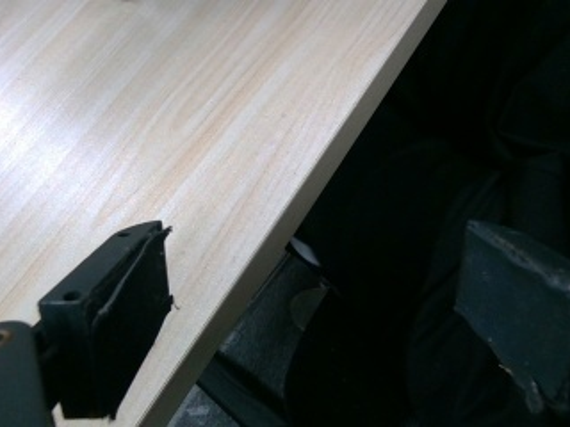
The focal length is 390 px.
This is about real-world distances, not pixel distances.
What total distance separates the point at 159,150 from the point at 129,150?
1.6cm

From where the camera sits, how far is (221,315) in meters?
0.131

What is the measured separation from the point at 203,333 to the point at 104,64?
0.502 ft

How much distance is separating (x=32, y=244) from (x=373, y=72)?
0.157m

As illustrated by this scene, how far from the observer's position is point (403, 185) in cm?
25.4

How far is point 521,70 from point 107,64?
24.4cm

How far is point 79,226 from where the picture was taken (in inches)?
6.27

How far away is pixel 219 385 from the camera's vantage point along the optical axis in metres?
0.567

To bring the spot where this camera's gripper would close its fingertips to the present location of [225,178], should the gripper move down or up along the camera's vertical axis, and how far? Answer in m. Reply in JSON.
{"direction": "up", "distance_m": 0.021}

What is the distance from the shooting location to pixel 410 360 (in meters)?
0.228

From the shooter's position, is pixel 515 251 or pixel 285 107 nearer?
pixel 515 251

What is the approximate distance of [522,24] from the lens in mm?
245

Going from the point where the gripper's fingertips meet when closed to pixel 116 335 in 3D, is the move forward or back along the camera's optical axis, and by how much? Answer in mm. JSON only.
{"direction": "back", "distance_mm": 42}

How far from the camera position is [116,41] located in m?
0.205

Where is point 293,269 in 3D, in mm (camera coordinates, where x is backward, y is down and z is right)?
(-782, 113, 16)

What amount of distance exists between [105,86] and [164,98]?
39mm

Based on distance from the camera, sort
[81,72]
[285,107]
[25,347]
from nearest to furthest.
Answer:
[25,347], [285,107], [81,72]

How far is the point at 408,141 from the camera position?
0.887 ft

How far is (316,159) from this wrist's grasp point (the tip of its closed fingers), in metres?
0.039

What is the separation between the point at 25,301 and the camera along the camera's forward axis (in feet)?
0.495

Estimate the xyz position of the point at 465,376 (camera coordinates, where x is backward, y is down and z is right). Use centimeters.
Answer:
(-20.5, 8.7, 9.6)

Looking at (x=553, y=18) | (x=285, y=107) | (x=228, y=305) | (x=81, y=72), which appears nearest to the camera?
(x=228, y=305)

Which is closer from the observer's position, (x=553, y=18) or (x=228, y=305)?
(x=228, y=305)

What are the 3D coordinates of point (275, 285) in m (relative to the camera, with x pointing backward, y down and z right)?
(-0.780, 0.146, -0.020)

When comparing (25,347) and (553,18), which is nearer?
(25,347)

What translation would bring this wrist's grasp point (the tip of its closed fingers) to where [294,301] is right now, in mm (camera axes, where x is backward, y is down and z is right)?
(-641, 164, 10)

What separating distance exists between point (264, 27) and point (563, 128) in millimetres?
174
